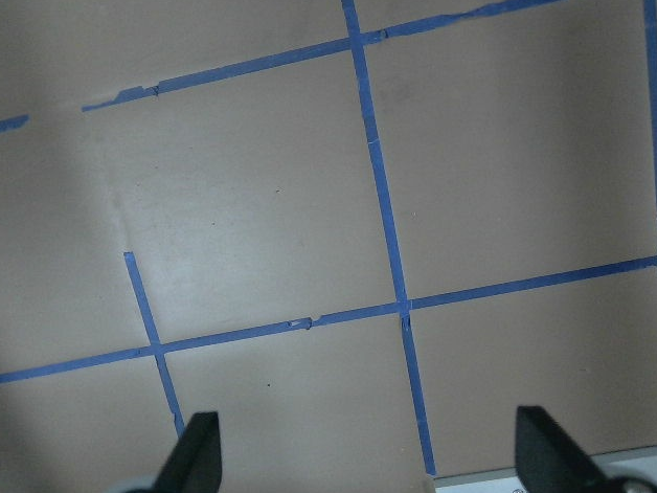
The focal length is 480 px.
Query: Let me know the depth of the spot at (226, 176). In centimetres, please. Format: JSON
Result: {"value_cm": 44.2}
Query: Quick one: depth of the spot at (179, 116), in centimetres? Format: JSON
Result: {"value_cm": 43.2}
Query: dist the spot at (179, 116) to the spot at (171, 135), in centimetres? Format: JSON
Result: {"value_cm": 1.9}
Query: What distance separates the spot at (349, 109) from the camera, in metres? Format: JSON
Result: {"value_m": 0.422}
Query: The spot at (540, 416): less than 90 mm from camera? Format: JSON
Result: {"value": false}
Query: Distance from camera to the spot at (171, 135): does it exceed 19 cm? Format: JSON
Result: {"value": true}
